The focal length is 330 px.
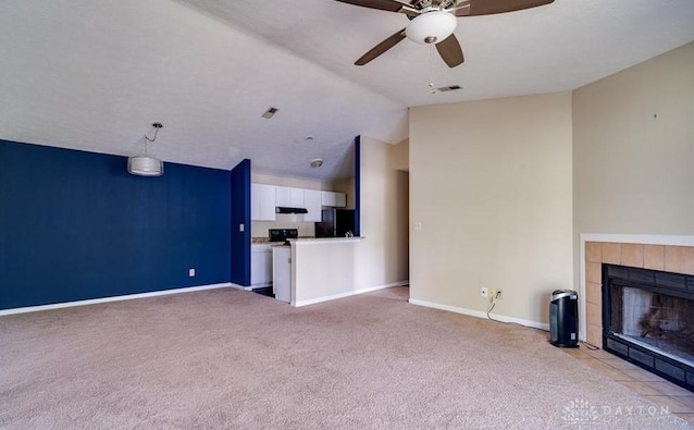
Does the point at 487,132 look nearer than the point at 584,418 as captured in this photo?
No

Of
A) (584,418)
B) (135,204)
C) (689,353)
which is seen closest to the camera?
(584,418)

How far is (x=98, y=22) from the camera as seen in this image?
8.96ft

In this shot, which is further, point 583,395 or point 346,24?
point 346,24

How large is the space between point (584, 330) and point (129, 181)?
248 inches

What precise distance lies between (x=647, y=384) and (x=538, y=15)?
2.80m

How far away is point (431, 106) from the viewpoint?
461cm

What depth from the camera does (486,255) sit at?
4129 millimetres

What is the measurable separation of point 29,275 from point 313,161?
4.41 meters

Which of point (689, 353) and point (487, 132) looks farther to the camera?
point (487, 132)

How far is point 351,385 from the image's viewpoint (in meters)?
2.38

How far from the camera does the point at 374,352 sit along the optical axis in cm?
302

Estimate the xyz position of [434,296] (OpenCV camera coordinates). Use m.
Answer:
(1.20, 1.12, 4.58)

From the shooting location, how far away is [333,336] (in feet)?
11.2

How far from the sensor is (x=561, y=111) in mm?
3627

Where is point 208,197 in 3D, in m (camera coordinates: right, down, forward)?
(-2.52, -0.32, 6.03)

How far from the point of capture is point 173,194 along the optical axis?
562cm

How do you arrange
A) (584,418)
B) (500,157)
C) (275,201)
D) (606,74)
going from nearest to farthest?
1. (584,418)
2. (606,74)
3. (500,157)
4. (275,201)

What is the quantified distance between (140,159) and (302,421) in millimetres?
4099

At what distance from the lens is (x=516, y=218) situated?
12.9ft

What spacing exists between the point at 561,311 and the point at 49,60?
211 inches

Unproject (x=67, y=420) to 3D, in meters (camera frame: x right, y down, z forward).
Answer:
(-1.66, 1.22, 1.97)

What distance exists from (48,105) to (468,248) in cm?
519
